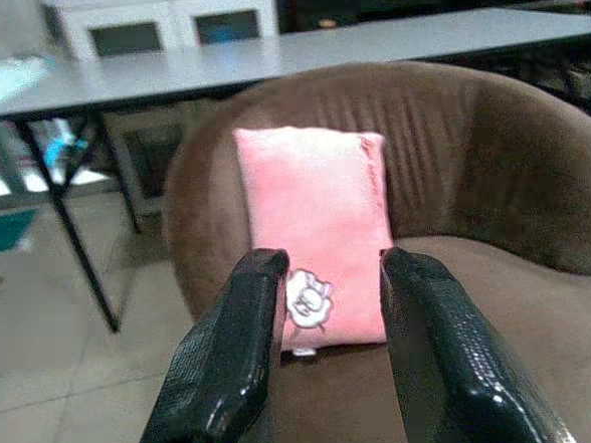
[request] How far does the spot at pixel (x=213, y=208) lie from the point of view of this shot? I need it in centimeters.
[reply] 66.3 cm.
[request] What distance is there between the spot at pixel (x=326, y=427) and the spot at pixel (x=509, y=269)? I need it in centimeters.
[reply] 49.3 cm.
[request] Depth reading at the spot at pixel (x=209, y=273)? I need it in centimeters.
[reply] 64.0 cm.
